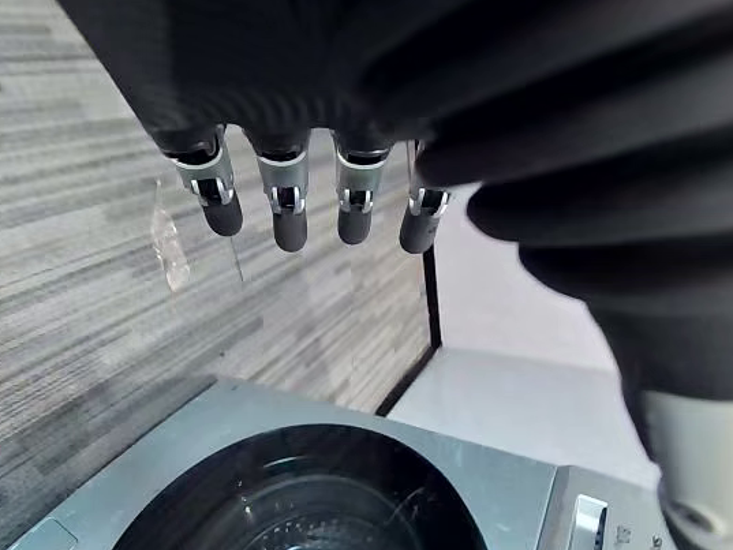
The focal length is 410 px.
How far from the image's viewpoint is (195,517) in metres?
0.514

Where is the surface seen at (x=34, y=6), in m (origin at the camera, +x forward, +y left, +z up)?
(0.578, 0.467, 0.378)

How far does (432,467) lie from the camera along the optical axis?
0.522 m

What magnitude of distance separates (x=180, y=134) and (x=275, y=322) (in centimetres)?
92.6

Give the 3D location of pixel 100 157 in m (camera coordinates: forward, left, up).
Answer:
(0.660, 0.426, 0.187)

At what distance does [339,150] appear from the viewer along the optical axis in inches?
5.17

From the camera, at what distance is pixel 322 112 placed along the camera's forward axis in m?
0.082

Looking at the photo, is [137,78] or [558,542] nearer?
[137,78]

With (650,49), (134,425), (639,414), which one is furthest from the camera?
(134,425)

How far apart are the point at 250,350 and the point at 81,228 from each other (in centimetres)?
42.6

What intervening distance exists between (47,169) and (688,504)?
769mm

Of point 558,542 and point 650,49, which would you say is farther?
point 558,542

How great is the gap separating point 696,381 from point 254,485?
23.34 inches

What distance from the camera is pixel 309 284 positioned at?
109.5cm

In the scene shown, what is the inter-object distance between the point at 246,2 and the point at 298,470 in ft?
2.006

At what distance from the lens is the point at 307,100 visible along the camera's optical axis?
0.078m

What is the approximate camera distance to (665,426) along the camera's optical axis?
9.4 centimetres

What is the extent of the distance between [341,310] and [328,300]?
0.079m

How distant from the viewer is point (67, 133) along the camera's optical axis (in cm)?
62.1

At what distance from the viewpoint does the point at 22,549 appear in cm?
52.7

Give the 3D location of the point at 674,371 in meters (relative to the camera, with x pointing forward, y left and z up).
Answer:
(0.082, -0.061, -0.019)

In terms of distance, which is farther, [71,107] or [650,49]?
[71,107]

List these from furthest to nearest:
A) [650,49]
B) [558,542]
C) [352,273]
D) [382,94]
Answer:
[352,273], [558,542], [382,94], [650,49]
